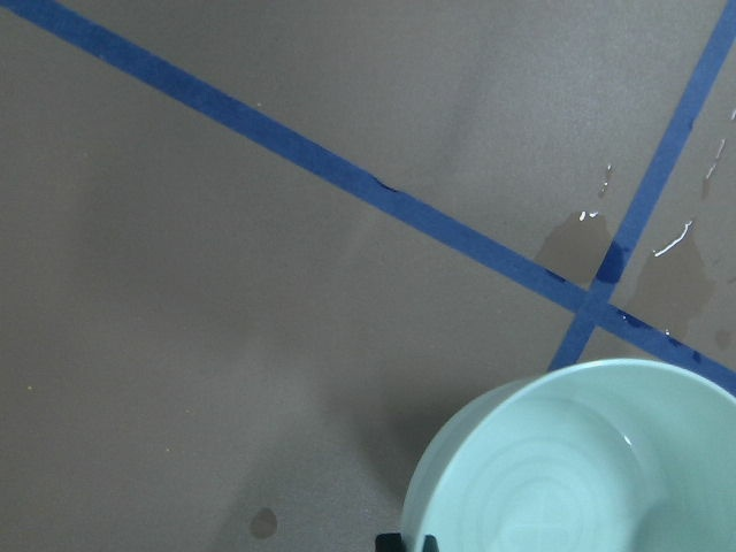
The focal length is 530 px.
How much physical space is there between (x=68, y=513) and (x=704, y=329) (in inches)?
9.97

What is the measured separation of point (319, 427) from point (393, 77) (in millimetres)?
130

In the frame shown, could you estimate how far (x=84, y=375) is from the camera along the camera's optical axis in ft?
0.610

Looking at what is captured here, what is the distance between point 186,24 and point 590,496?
22.4 centimetres

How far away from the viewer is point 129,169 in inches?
7.17

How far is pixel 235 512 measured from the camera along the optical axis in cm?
19.7

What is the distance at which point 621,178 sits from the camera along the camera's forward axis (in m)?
0.206

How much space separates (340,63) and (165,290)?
101 mm

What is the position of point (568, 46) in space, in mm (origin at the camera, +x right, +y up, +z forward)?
(75, 86, 199)

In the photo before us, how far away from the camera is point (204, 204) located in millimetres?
186

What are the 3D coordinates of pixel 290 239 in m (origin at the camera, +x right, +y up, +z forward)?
(-0.028, 0.014, 0.191)

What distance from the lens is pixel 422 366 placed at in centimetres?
20.2

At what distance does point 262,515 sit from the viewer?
0.652 ft

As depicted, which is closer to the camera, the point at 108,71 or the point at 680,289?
the point at 108,71

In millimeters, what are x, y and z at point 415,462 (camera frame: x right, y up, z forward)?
(18, -71, 204)

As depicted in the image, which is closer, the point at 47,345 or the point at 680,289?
the point at 47,345

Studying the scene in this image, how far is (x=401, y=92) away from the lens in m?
0.192

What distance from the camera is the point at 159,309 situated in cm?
18.7

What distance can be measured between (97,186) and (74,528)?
0.122 m

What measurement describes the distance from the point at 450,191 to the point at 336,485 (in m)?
0.118

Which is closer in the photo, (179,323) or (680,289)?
(179,323)
